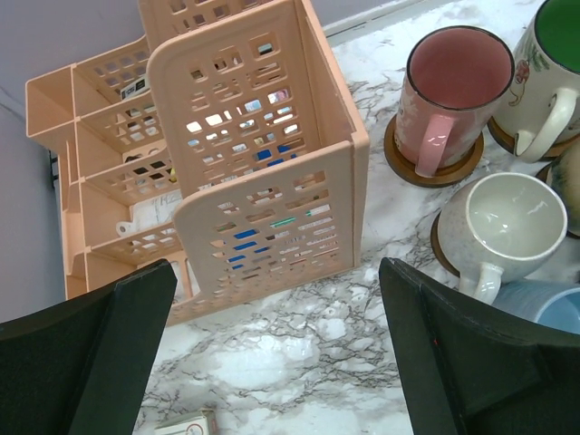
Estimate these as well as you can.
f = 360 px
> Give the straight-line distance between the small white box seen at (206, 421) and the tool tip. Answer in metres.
0.27 m
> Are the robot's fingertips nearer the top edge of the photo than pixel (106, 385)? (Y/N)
Y
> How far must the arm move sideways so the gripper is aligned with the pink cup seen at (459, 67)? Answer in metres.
0.16 m right
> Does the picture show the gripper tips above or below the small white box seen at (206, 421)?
above
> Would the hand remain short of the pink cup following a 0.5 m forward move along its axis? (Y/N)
N
